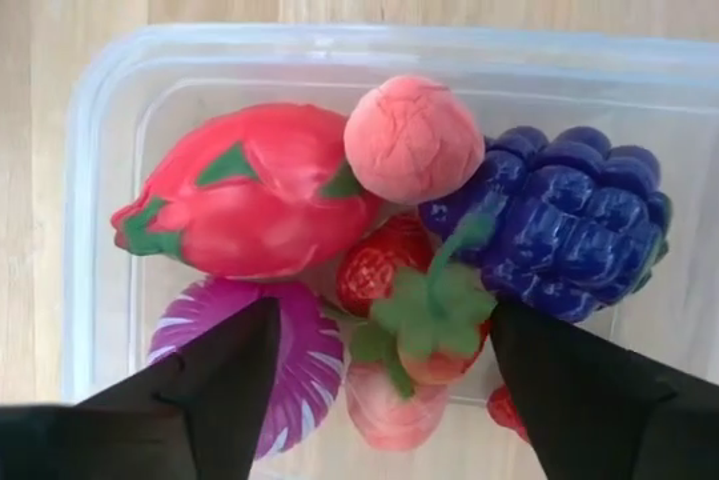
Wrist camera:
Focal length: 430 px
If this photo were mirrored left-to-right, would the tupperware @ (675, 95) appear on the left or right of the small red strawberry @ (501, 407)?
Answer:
left
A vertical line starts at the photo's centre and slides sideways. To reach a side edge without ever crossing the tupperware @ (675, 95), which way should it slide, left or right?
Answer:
left
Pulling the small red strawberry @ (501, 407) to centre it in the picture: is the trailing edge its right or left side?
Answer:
right
